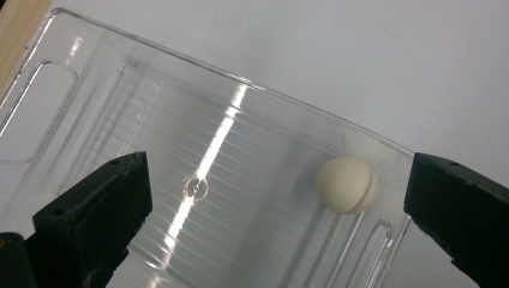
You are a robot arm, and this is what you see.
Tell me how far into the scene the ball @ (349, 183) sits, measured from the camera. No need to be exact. about 17 centimeters
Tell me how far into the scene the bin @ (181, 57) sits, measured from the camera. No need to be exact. about 25 centimeters
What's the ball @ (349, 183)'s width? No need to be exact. about 4 centimeters
